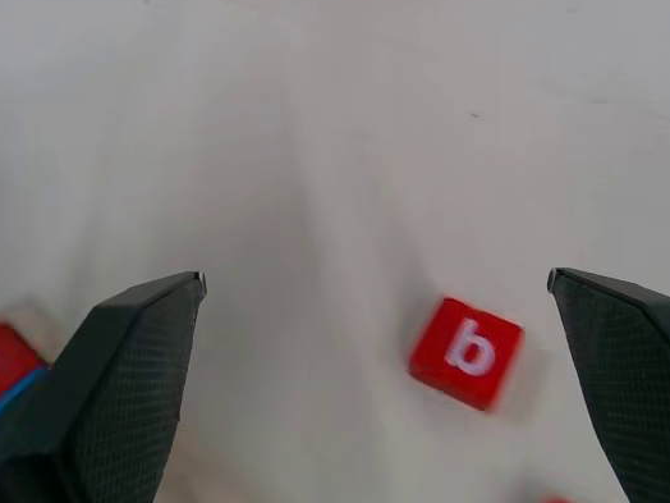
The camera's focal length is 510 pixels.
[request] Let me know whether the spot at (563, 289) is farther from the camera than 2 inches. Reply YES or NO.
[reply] YES
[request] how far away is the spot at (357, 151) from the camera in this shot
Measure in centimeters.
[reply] Estimated at 25.0 centimeters.
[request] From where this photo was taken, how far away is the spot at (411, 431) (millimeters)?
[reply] It's roughly 165 millimeters from the lens.
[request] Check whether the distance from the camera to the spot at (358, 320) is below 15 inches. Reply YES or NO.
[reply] YES
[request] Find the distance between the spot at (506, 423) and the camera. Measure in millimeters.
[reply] It's 160 millimeters away.
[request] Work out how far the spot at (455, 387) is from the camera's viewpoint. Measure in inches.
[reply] The depth is 6.6 inches.
